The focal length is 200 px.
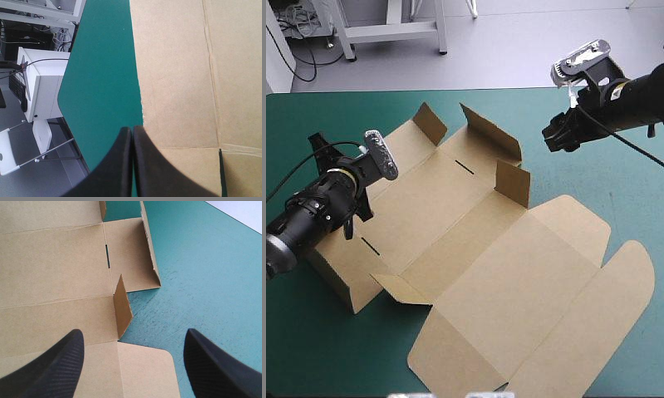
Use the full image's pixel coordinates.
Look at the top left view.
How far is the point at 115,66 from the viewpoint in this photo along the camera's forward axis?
1.335ft

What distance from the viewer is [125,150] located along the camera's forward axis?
8.9cm

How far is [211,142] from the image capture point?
0.252 m

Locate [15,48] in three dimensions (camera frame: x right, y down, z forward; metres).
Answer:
(-1.164, -0.406, 2.090)

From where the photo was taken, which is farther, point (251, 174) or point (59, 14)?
point (59, 14)

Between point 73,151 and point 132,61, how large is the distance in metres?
2.332

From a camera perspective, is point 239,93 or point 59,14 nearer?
point 239,93

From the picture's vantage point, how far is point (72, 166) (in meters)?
2.272

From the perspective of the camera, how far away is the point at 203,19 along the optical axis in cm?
25.8

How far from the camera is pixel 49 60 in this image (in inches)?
63.96

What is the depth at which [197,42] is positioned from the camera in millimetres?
262

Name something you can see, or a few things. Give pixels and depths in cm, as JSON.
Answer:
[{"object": "cabinet", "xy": [40, 90], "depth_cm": 145.5}]

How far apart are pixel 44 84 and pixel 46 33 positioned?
2.962ft

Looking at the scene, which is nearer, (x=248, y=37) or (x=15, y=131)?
(x=248, y=37)

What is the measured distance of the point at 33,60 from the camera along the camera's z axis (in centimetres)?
154.5

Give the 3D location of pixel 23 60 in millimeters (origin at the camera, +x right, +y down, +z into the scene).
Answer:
(-837, -220, 1616)

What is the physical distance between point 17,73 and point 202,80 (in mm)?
1711

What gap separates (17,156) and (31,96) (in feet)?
3.468
